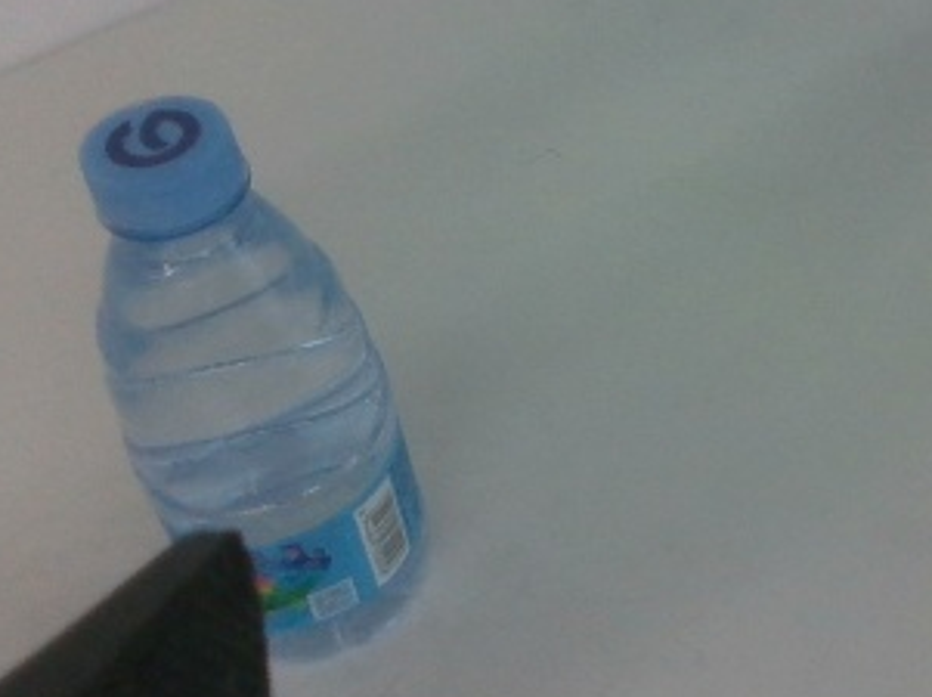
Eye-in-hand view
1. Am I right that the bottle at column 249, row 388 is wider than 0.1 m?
no
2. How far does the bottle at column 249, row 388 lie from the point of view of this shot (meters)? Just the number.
0.314
